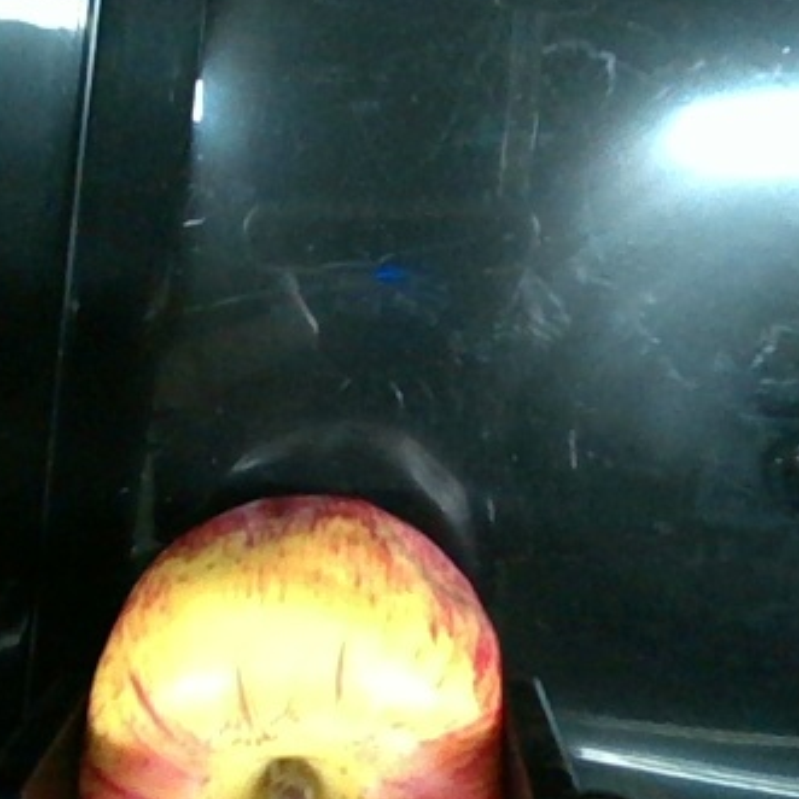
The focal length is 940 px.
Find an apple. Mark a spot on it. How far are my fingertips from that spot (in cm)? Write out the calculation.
Where the fingertips would meet: pixel (296, 755), depth ~ 16.4 cm
Apple: pixel (293, 742), depth ~ 12.9 cm
Forward = object depth - fingertip depth = 12.9 - 16.4 = -3.5 cm
Right of the fingertips ~ 0.2 cm
Down from the fingertips ~ -1.5 cm
Distance = sqrt(forward**2 + right**2 + down**2) = sqrt((-3.5)**2 + 0.2**2 + (-1.5)**2) = 3.8 cm
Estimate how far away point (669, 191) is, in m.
0.174
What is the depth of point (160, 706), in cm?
12.9
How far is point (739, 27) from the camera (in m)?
0.168
